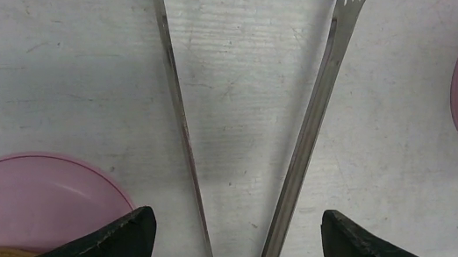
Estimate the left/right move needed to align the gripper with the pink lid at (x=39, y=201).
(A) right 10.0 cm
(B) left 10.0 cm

(B)

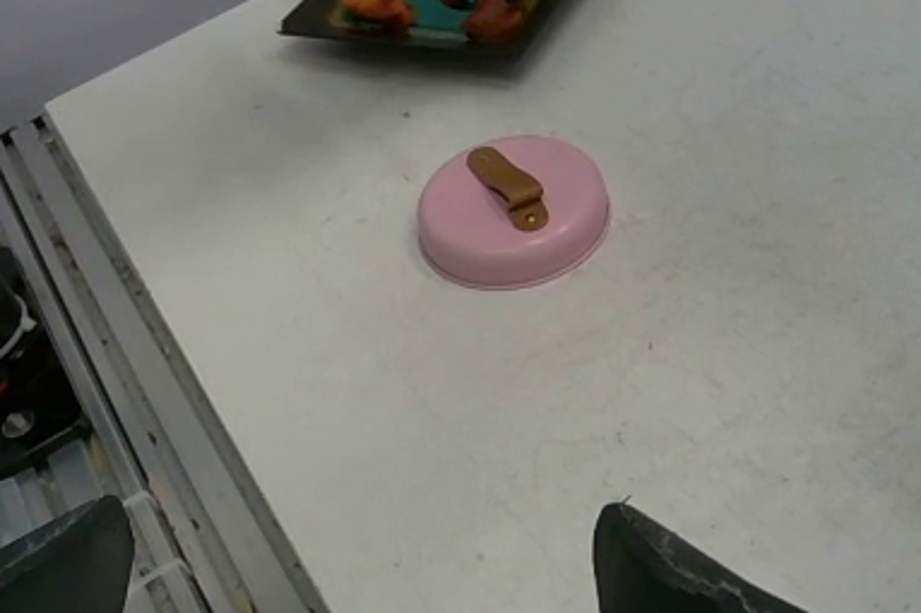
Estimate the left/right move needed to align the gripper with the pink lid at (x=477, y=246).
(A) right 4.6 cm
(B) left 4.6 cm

(A)

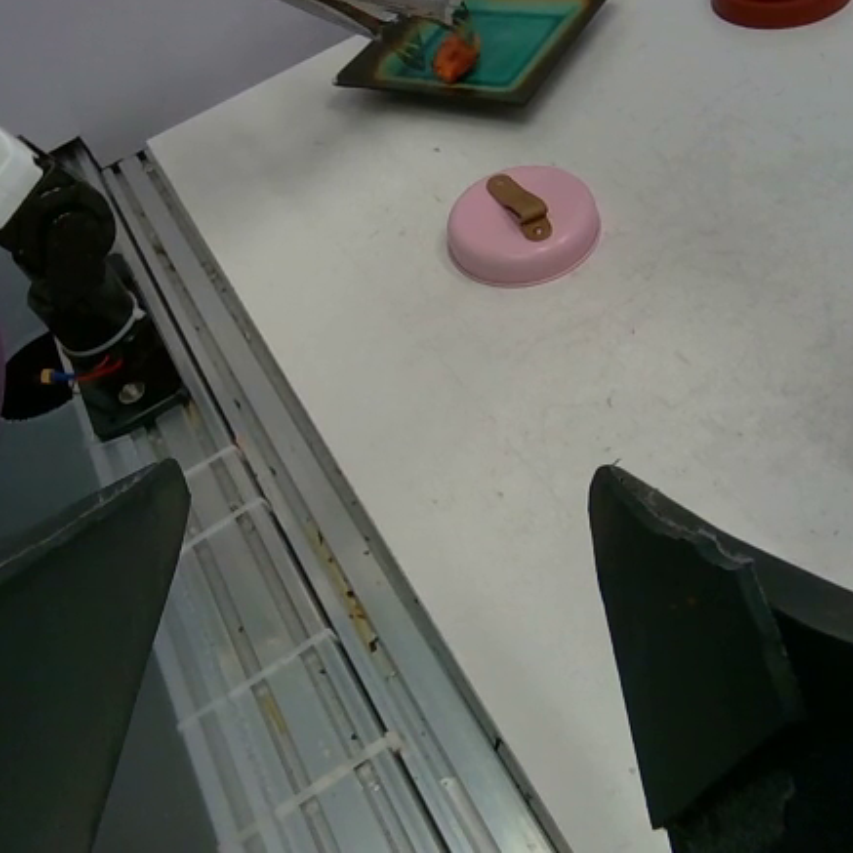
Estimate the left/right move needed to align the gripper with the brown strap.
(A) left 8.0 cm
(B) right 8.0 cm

(B)

